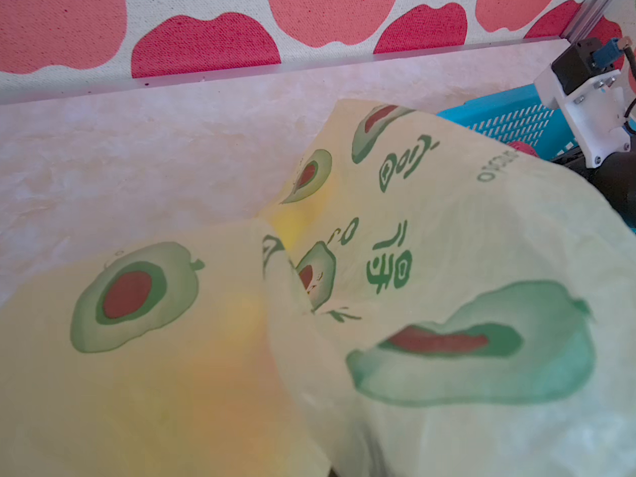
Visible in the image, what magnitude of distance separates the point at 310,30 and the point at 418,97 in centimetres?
17.3

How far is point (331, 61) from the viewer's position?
51.1cm

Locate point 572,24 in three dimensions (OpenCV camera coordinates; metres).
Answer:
(0.515, -0.406, 0.616)

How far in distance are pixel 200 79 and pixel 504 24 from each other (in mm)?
529

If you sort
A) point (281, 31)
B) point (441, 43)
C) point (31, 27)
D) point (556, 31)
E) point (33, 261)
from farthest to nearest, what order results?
1. point (556, 31)
2. point (441, 43)
3. point (281, 31)
4. point (31, 27)
5. point (33, 261)

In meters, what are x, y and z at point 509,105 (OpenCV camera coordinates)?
(0.206, -0.133, 0.337)

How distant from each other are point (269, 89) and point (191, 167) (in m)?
0.14

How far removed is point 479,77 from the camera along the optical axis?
51.3cm

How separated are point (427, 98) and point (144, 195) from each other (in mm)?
379

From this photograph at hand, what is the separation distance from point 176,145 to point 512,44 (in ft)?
2.08

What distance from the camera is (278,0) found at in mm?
429

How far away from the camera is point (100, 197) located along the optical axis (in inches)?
14.09

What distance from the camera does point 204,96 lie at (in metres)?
0.43

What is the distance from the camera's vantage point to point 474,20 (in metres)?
0.55

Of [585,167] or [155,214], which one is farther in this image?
[155,214]

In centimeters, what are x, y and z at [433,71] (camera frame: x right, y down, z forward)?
(18.0, -24.3, 50.3)

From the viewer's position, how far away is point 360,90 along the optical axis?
0.47 metres

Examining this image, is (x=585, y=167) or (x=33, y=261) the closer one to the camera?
(x=585, y=167)

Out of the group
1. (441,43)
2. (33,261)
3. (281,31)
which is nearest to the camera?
(33,261)

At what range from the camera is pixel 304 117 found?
43.1cm

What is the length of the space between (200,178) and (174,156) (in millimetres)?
38

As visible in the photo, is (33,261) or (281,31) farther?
(281,31)

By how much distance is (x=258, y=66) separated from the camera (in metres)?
0.48
